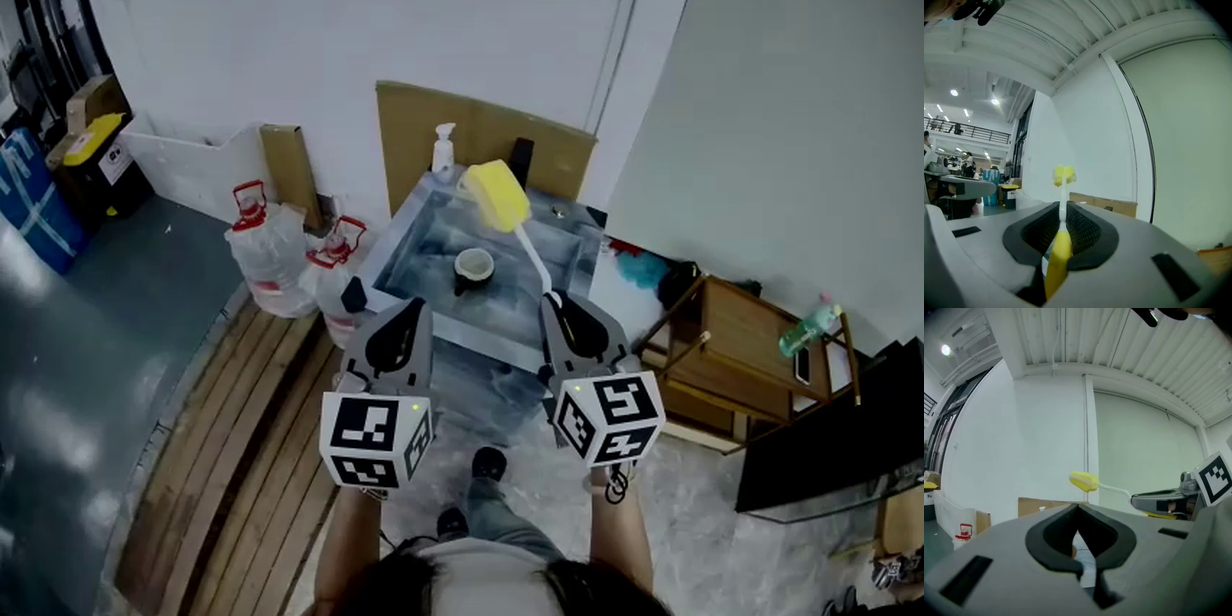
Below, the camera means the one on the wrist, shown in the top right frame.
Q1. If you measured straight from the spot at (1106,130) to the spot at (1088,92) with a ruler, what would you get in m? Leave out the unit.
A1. 0.634

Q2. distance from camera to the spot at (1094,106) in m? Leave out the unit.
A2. 0.930

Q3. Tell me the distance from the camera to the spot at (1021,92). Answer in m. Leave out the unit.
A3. 3.788

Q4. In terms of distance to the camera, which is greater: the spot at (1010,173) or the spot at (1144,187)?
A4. spot at (1010,173)

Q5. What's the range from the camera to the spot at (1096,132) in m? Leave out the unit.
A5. 0.850

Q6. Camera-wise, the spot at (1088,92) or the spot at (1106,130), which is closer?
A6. spot at (1106,130)

